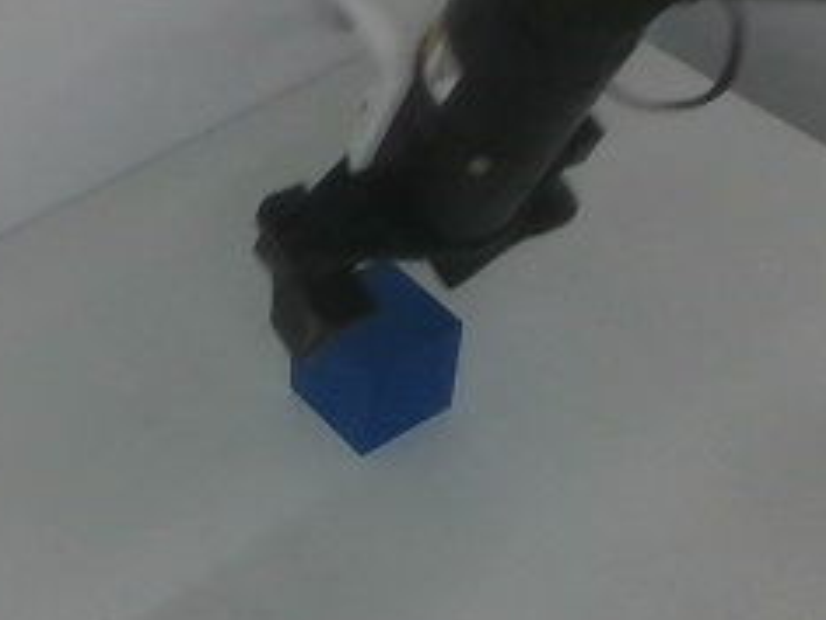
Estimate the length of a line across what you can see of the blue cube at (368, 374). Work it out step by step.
Actual size: about 6.8 cm
Edge pixels: (324, 419), (440, 303)
Size in pixels = sqrt((440 - 324)^2 + (419 - 303)^2) = 164 px
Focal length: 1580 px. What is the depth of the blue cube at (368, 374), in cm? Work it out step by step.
Distance from the camera = focal length * actual size / size in pixels = 1580 * 6.8 / 164 = 65.5 cm
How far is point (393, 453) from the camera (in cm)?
65.4
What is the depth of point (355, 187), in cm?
53.7
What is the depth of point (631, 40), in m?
0.433
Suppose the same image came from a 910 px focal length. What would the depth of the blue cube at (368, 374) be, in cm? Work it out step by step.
Distance from the camera = focal length * actual size / size in pixels = 910 * 6.8 / 164 = 37.7 cm
